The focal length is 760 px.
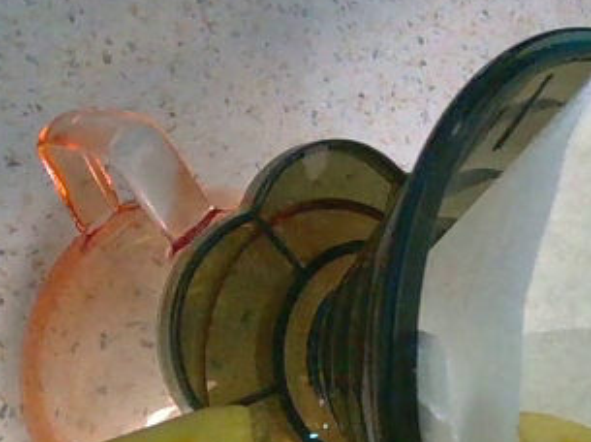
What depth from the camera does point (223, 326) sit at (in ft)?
0.51

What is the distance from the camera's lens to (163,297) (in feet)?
0.52

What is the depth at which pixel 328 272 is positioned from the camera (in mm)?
168

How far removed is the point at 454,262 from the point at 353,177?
0.244 feet

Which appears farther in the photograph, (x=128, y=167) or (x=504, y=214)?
(x=128, y=167)

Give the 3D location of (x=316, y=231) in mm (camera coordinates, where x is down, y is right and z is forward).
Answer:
(2, 5, 168)

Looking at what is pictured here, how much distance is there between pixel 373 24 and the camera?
0.31 meters

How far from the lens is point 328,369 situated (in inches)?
5.76

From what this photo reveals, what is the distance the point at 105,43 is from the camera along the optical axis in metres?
0.25

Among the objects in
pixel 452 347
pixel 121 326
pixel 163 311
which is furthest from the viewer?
pixel 121 326

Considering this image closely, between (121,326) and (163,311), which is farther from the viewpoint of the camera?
(121,326)

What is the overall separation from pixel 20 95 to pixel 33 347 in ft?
0.24

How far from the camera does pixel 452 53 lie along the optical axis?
0.34m

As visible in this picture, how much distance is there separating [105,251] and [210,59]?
8.1 centimetres

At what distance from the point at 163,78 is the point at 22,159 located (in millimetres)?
55

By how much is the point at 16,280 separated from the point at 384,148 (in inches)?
5.95

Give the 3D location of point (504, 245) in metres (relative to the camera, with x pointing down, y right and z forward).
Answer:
(0.003, 0.028, 0.098)

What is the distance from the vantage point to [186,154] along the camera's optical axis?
0.849ft

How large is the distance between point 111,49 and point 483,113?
17.6 centimetres

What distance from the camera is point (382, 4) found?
1.045 feet

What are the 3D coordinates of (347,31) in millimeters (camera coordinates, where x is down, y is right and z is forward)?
(-78, 22, 305)

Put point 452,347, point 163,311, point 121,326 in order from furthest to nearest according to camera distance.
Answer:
1. point 121,326
2. point 163,311
3. point 452,347
